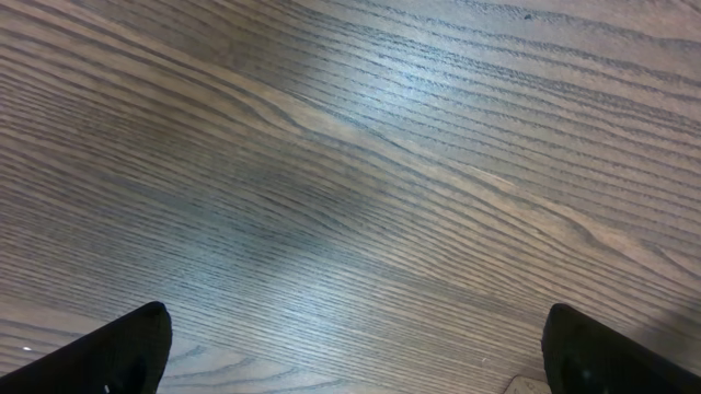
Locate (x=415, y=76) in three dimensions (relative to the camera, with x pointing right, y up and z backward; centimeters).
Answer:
(3.3, 6.3, -18.3)

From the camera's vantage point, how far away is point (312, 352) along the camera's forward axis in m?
0.230

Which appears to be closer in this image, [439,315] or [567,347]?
[567,347]

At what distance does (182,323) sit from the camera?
0.699ft

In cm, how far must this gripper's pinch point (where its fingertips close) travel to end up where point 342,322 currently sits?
13.8

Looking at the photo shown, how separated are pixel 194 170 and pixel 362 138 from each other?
89 millimetres

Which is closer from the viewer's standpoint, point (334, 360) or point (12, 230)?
point (12, 230)

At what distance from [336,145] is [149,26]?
0.103m

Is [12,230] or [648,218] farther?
[648,218]

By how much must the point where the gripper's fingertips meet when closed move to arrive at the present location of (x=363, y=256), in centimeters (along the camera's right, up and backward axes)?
(0.7, -0.1, -11.7)

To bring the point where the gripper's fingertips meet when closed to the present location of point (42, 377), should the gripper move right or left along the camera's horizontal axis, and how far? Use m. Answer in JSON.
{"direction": "left", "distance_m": 0.053}

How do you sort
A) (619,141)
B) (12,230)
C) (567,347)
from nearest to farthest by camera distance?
1. (567,347)
2. (12,230)
3. (619,141)

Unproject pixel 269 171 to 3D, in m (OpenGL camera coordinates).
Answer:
(-0.044, 0.014, -0.190)

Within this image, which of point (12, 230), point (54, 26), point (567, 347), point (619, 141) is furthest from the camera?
point (619, 141)

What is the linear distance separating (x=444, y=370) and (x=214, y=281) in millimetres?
167

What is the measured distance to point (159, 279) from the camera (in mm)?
202

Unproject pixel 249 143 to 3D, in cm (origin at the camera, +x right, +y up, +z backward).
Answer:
(-5.3, 2.8, -18.4)

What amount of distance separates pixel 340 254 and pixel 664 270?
0.225m

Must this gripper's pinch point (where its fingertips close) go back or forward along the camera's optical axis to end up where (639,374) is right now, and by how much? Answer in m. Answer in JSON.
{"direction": "back", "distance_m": 0.033}

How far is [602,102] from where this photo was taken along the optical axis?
0.199 metres

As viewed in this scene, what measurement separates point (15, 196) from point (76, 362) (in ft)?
0.549

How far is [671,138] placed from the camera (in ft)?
0.693

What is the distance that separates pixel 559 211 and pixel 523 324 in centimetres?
8.3

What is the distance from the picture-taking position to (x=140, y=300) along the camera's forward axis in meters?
0.205

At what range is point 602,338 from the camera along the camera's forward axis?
0.072 metres

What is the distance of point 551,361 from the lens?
0.085m

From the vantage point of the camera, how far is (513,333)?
245 millimetres
